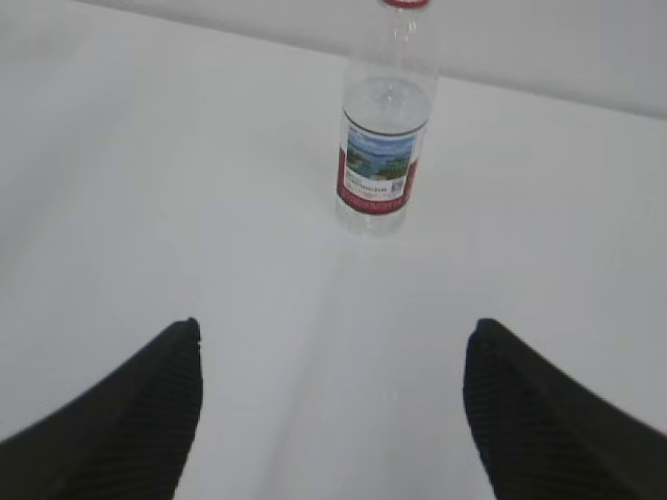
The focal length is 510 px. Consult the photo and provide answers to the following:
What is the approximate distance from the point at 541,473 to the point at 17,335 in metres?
0.40

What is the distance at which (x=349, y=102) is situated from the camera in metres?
0.35

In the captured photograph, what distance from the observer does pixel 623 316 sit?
406mm

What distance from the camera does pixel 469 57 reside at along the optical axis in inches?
23.03

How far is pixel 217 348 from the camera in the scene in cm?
37.7

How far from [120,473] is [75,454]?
1.2 cm

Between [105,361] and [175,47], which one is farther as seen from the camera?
[175,47]

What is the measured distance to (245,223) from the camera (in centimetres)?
45.0

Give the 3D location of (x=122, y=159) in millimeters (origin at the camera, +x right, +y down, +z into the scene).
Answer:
(-203, -68, 489)

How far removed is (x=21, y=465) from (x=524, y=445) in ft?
0.25

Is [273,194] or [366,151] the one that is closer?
[366,151]

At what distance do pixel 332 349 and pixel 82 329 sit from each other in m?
0.19

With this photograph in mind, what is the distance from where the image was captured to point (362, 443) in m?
0.34

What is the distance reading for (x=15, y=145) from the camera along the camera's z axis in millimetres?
495

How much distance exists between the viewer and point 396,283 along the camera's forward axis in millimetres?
417

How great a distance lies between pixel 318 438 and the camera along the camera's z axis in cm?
34.0

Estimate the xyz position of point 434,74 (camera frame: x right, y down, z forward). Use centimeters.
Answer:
(6.3, -10.0, 32.8)

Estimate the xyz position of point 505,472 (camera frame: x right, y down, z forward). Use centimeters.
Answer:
(3.1, 4.4, 9.5)

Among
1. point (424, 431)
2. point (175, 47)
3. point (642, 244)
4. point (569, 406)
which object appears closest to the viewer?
point (569, 406)

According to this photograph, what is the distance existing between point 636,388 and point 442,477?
160mm

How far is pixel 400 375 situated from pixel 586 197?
25.9 cm

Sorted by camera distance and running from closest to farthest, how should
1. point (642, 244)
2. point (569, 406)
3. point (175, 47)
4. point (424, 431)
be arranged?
point (569, 406) < point (424, 431) < point (642, 244) < point (175, 47)

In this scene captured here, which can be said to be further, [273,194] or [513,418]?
[273,194]
